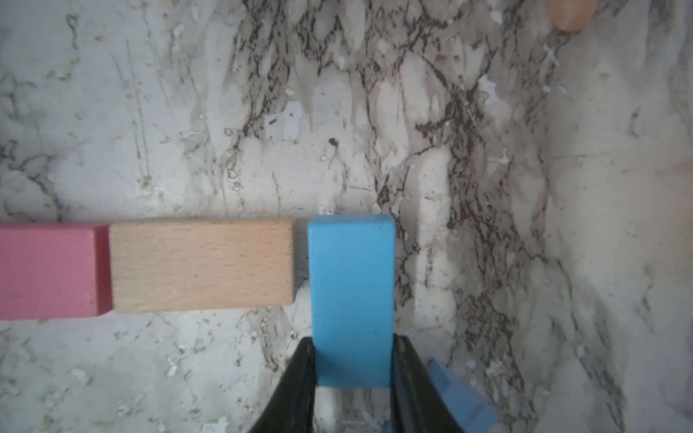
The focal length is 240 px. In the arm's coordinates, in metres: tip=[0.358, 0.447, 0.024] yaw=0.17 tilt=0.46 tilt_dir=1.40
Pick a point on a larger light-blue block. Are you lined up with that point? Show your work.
Larger light-blue block: pixel (350, 241)
Where the gripper would land: (349, 353)
Offset right in the picture: about -0.003 m
Offset up in the picture: about 0.043 m
Picture right, in the arm's axes = (cos(yaw), sin(yaw)) = (cos(0.17), sin(0.17)) = (0.986, 0.169)
Picture up, in the arm's axes = (-sin(yaw), cos(yaw)) = (-0.169, 0.986)
Move = offset right * picture right + offset up * picture up = -0.003 * (0.986, 0.169) + 0.043 * (-0.169, 0.986) = (-0.010, 0.042) m
Target = tip + move = (0.358, 0.447) + (-0.010, 0.042) = (0.348, 0.489) m
Length of the move = sqrt((-0.010)^2 + 0.042^2) = 0.043 m
Lined up (within 0.02 m)? 0.043 >= 0.02, so no
